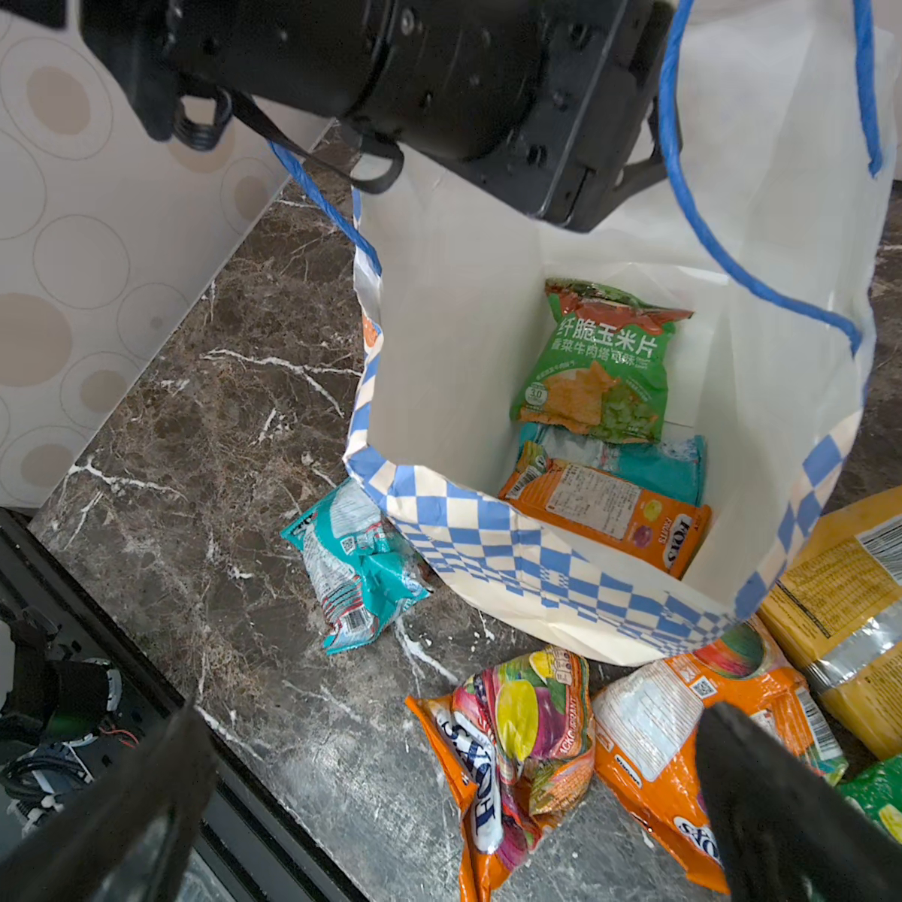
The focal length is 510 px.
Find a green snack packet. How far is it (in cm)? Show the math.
Location: (594, 389)
Edge pixels: (545, 349), (666, 379)
Size in pixels = sqrt((666 - 545)^2 + (379 - 349)^2) = 125 px
Physical size: about 10.4 cm
Distance from the camera = focal length * physical size / size in pixels = 510 * 10.4 / 125 = 42.4 cm
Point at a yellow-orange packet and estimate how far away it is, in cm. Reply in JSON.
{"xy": [564, 493], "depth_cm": 39.0}
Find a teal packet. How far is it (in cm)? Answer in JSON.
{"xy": [368, 571], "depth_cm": 40.1}
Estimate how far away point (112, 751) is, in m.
0.451
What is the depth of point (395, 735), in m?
0.403
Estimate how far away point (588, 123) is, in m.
0.161
